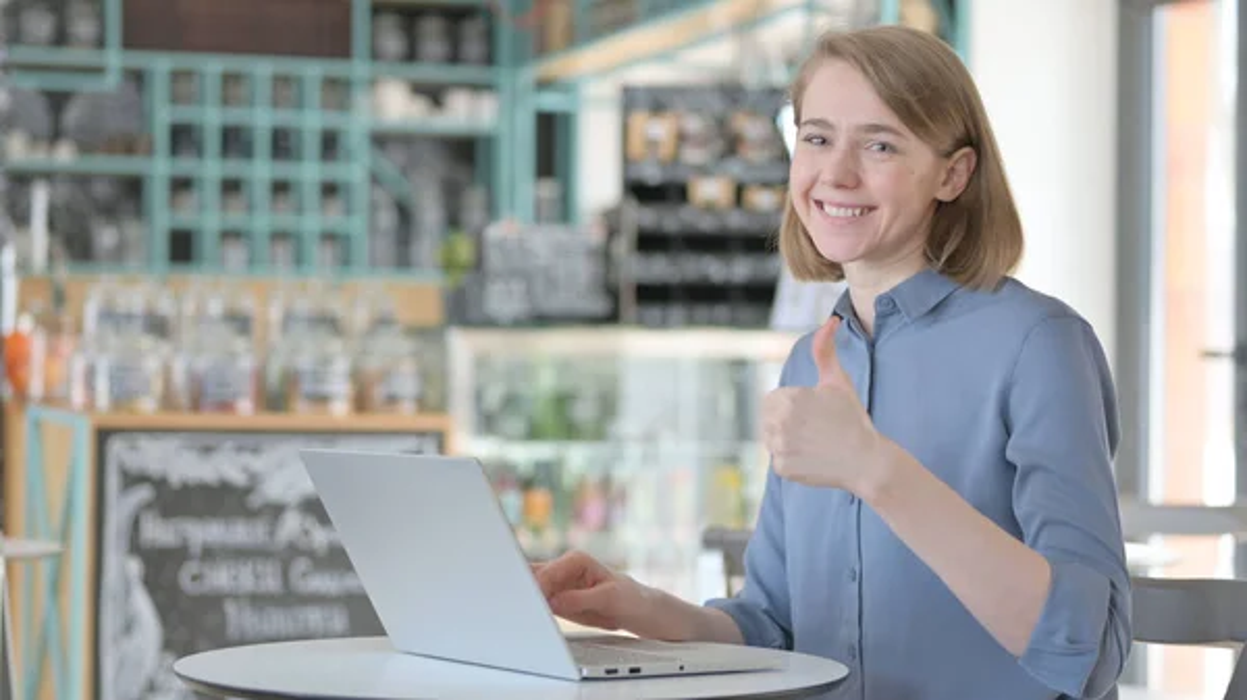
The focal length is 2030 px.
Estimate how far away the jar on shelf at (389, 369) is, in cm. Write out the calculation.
Edges: (389, 325), (389, 413)
True span ≈ 23.7 cm
Span in the image = 413 - 325 = 88 px
Distance from the camera = focal length · true span / span in the image = 2030 · 23.7 / 88 = 546.7 cm
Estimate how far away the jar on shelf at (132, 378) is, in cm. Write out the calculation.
Edges: (128, 335), (128, 411)
True span ≈ 20.3 cm
Span in the image = 411 - 335 = 76 px
Distance from the camera = focal length · true span / span in the image = 2030 · 20.3 / 76 = 542.2 cm
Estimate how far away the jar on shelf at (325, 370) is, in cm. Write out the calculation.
Edges: (322, 334), (322, 414)
True span ≈ 21.2 cm
Span in the image = 414 - 334 = 80 px
Distance from the camera = focal length · true span / span in the image = 2030 · 21.2 / 80 = 538.0 cm
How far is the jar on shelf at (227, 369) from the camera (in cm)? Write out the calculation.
Edges: (225, 323), (225, 413)
True span ≈ 23.7 cm
Span in the image = 413 - 323 = 90 px
Distance from the camera = focal length · true span / span in the image = 2030 · 23.7 / 90 = 534.6 cm
